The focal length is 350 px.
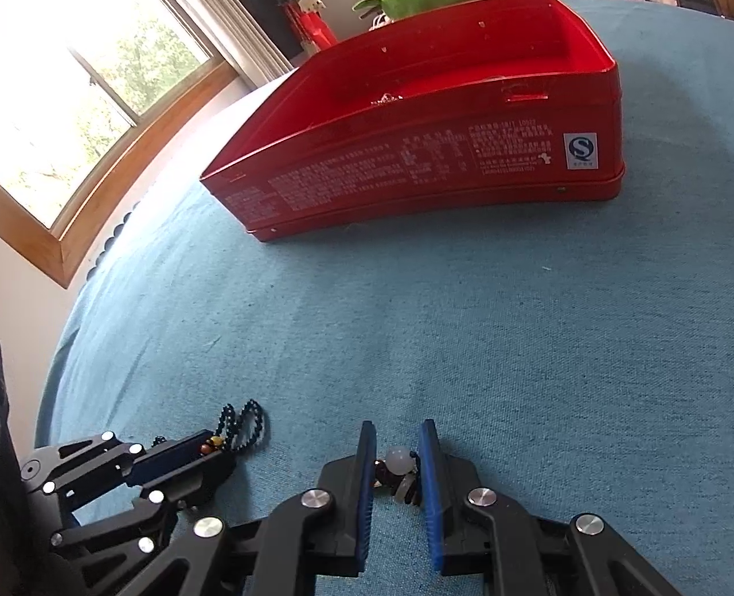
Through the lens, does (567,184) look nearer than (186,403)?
Yes

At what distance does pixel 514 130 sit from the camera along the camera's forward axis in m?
0.13

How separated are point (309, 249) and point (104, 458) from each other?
17.8 centimetres

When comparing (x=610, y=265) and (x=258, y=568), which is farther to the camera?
(x=610, y=265)

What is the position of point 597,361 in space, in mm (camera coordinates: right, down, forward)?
(81, 21, 104)

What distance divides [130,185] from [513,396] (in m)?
1.65

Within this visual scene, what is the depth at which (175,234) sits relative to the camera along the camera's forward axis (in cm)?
37.9

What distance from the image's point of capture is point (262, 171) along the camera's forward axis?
0.19 m

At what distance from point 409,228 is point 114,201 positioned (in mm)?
1523

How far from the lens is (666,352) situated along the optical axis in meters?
0.09

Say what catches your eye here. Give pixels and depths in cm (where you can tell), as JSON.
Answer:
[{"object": "white bead", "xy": [399, 459], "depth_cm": 10.3}, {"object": "window", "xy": [69, 93]}]

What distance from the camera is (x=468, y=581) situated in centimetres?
8.4

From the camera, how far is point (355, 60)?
0.31 m

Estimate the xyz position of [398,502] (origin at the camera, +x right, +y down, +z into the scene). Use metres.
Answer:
(0.010, 0.073, 0.111)

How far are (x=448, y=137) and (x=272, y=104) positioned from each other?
0.20 meters

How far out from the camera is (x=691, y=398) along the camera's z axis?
3.07 inches

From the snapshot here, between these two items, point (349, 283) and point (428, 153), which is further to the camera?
point (349, 283)

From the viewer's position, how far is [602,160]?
0.396ft
